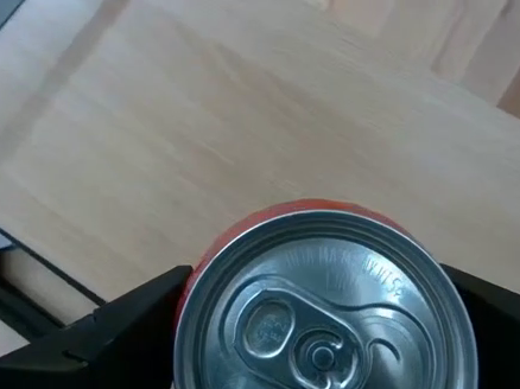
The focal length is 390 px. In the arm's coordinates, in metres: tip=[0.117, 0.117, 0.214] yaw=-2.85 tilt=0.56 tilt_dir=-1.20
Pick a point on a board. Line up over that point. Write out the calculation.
Board: pixel (254, 119)
Where the gripper would land: (314, 283)
Offset right in the image ≈ -0.027 m
Offset up in the image ≈ 0.091 m
Image right, in the arm's axes = (cos(yaw), sin(yaw)) = (cos(-2.85), sin(-2.85)) = (-0.958, -0.287)
Image up, in the arm's axes = (-sin(yaw), cos(yaw)) = (0.287, -0.958)
Move = offset right * image right + offset up * image up = -0.027 * (-0.958, -0.287) + 0.091 * (0.287, -0.958) = (0.052, -0.079) m
New position = tip + move = (0.117, 0.117) + (0.052, -0.079) = (0.169, 0.038) m
Length of the move = sqrt(0.052^2 + (-0.079)^2) = 0.095 m
Lined up before the move (within 0.02 m)? 0.095 >= 0.02, so no
